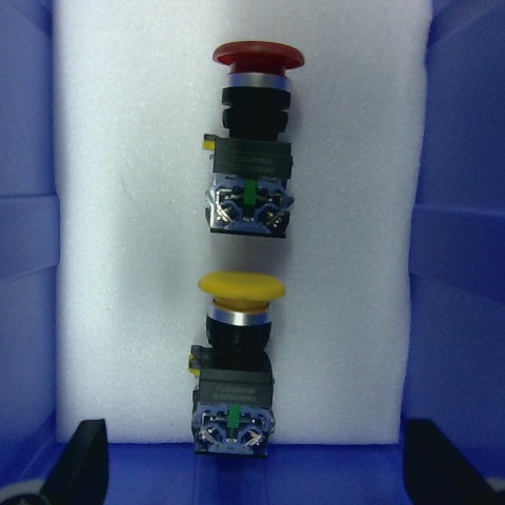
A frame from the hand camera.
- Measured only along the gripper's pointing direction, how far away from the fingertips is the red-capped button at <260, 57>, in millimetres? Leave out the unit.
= 49
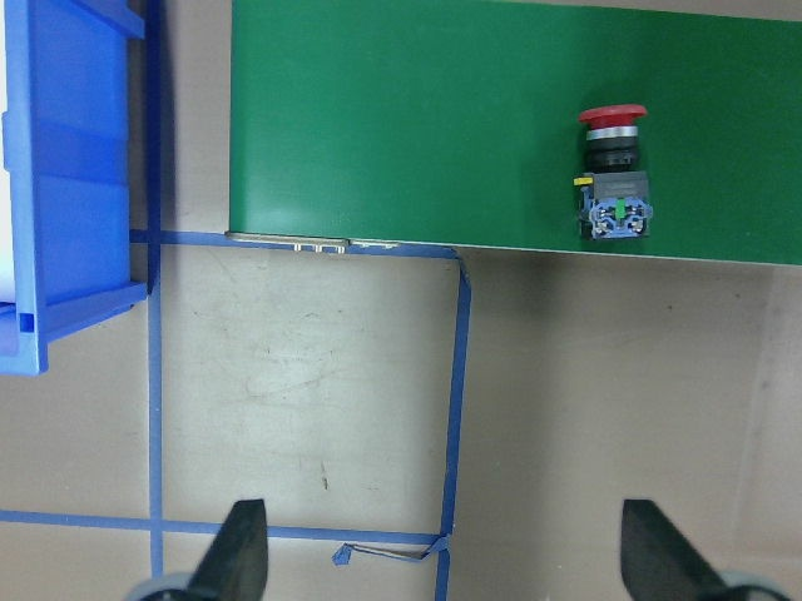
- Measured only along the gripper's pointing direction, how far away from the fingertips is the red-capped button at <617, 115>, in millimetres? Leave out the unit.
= 209
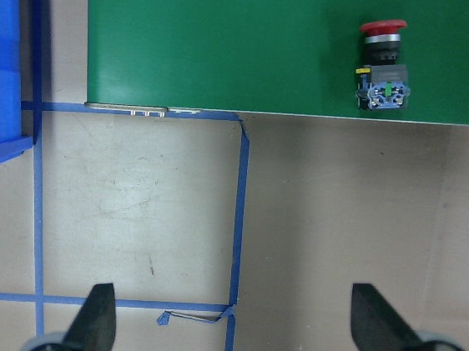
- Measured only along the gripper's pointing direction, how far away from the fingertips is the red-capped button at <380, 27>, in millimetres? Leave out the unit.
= 207
